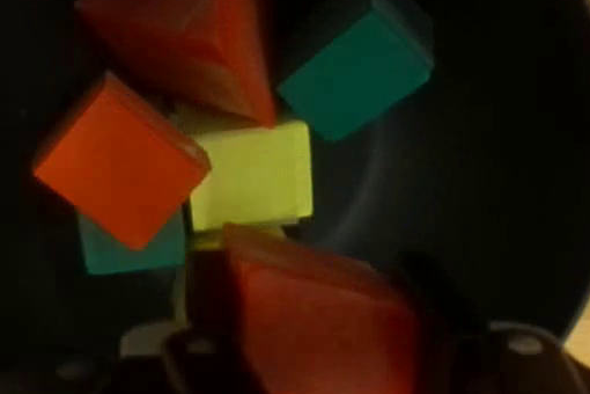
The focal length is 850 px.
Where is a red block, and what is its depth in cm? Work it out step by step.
Location: (123, 165)
Edge pixels: (66, 119), (176, 209)
Size in the image = sqrt((176 - 66)**2 + (209 - 119)**2) = 142 px
True size ~ 3.3 cm
Distance = focal length * true size / size in the image = 850 * 3.3 / 142 = 19.8 cm
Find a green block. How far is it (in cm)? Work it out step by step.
Location: (359, 55)
Edge pixels: (294, 111), (416, 5)
Size in the image = sqrt((416 - 294)**2 + (111 - 5)**2) = 162 px
True size ~ 4.1 cm
Distance = focal length * true size / size in the image = 850 * 4.1 / 162 = 21.5 cm
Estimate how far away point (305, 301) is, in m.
0.16
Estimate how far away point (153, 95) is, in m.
0.23
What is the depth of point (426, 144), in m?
0.25
